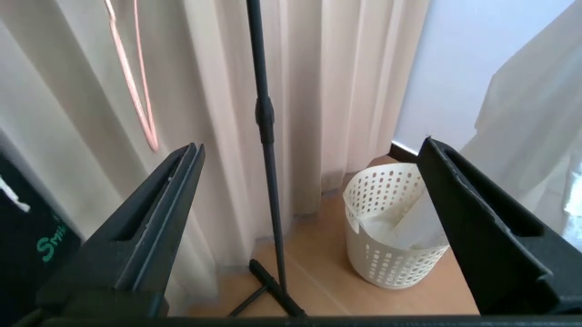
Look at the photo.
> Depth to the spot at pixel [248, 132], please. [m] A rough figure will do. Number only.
0.91
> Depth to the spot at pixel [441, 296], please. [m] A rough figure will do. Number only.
1.09
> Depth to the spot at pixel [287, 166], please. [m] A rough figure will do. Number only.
1.08
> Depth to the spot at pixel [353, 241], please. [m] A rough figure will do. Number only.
1.02
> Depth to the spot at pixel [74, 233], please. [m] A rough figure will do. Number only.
0.59
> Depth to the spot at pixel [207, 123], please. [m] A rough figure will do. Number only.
0.72
